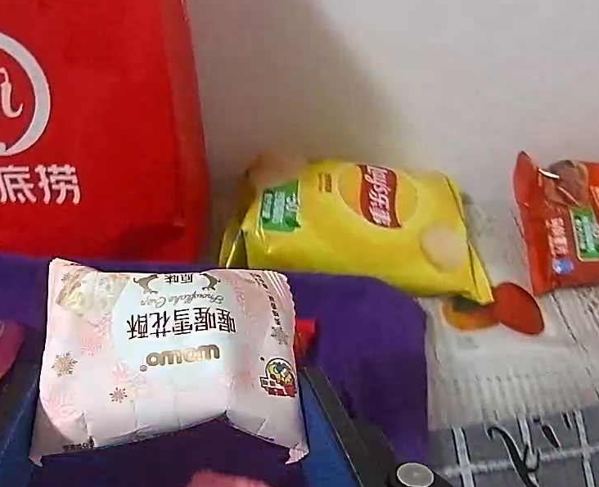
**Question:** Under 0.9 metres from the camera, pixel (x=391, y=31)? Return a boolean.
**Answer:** true

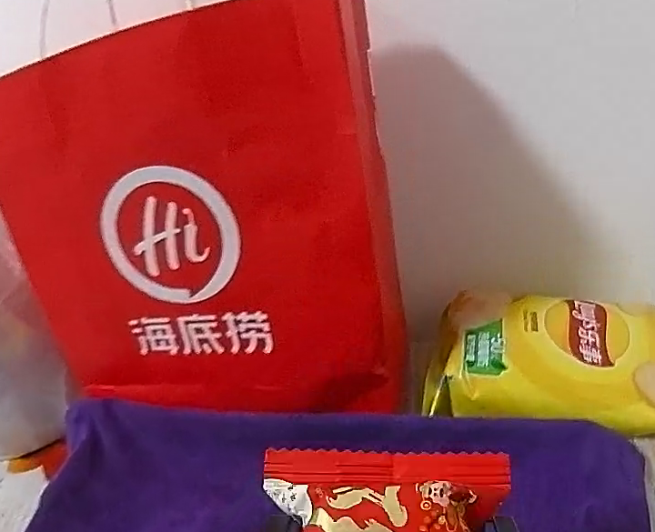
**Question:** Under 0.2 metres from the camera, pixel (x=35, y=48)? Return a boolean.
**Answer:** false

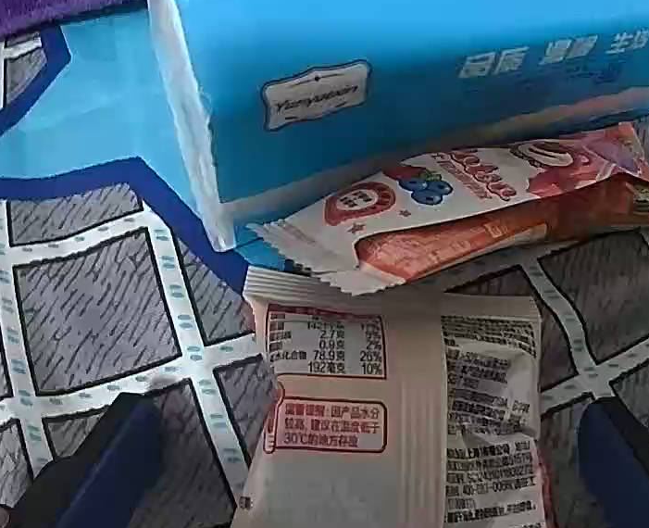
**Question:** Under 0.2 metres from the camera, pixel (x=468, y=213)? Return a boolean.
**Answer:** true

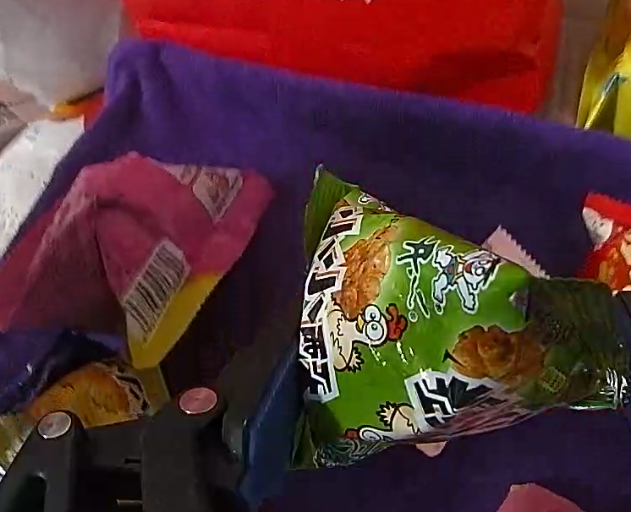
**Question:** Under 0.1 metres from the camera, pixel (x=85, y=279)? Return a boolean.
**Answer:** false

